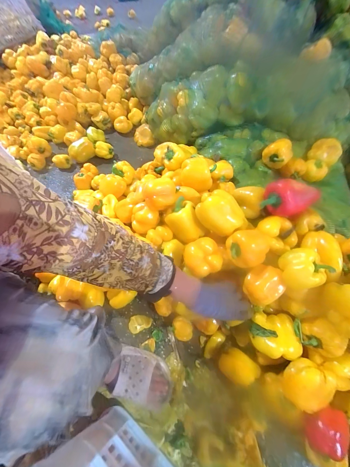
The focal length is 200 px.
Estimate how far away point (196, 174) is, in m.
0.495
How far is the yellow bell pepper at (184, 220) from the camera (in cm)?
49.8
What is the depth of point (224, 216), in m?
0.419
